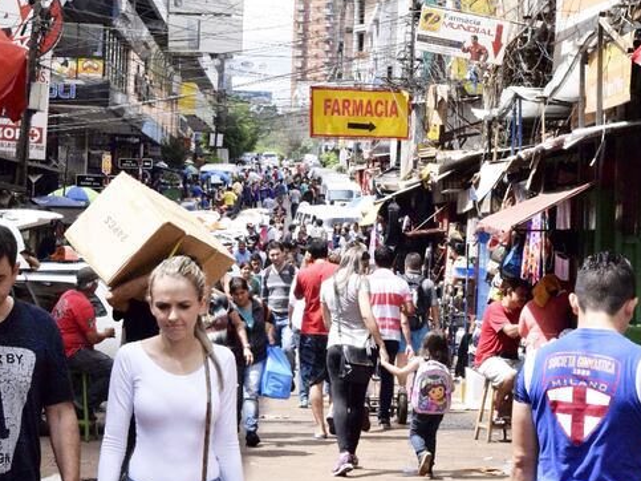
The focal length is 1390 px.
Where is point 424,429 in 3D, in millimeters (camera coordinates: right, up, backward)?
(871, -1594, -11826)

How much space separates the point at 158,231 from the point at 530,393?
2.79 meters

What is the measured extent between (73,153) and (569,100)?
42402 mm

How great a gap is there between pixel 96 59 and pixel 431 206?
25.0 meters

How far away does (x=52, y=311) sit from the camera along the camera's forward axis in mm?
14961

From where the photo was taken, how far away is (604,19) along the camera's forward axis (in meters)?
11.9

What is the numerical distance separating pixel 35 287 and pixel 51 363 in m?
12.0

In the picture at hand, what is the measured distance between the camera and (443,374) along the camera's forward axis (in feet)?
38.1

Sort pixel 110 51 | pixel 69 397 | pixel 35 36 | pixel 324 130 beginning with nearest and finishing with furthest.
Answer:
pixel 69 397 < pixel 35 36 < pixel 324 130 < pixel 110 51

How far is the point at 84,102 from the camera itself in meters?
49.6

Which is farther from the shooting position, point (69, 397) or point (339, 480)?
point (339, 480)

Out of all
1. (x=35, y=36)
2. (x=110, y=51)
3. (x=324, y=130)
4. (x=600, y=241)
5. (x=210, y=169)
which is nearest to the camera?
(x=600, y=241)

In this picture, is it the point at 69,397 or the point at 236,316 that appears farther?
the point at 236,316

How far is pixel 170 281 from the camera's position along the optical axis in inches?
205

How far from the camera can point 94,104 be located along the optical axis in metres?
49.6

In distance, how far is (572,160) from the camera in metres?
15.4

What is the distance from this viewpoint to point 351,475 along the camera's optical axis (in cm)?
1194

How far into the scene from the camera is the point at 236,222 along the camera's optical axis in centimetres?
4546

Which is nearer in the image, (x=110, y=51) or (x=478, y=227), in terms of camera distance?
(x=478, y=227)

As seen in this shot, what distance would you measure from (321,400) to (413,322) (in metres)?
2.61

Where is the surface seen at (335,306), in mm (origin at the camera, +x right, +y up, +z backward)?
(130, -586, -12462)

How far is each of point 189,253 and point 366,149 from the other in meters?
71.1

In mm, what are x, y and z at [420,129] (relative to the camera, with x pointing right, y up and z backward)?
(2746, 3060, -38575)
